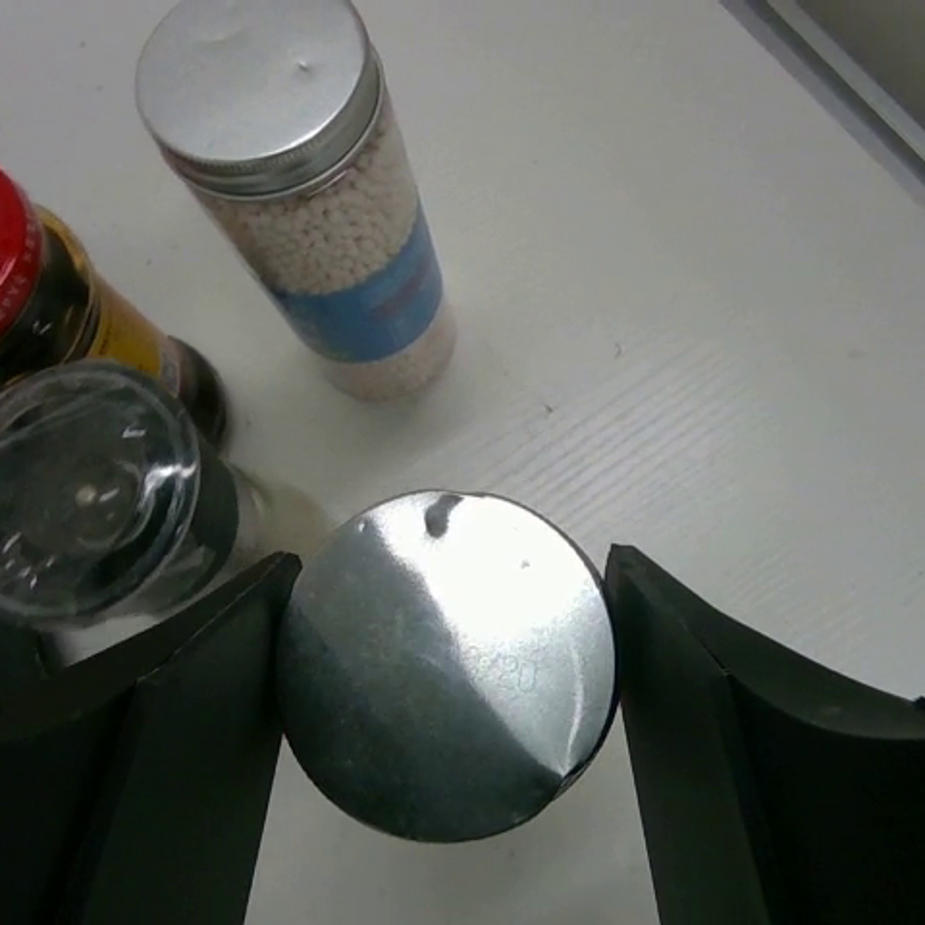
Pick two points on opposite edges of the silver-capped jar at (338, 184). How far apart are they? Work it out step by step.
Real span ≈ 5.4 cm
Opposite edges: (217, 219), (409, 164)
Span in the image = √((409 - 217)² + (219 - 164)²) = 200 px
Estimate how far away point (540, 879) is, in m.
0.26
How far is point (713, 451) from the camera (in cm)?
29.1
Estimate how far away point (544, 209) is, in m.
0.33
